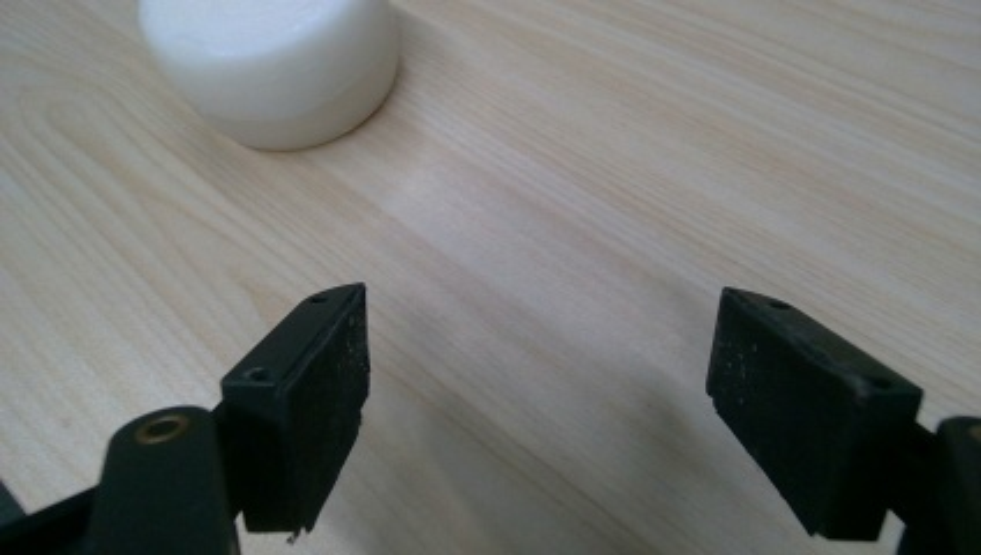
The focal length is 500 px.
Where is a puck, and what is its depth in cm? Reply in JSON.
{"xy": [271, 63], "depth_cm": 12.1}
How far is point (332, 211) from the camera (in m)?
0.140
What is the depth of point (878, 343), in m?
0.117
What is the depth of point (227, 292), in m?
0.132
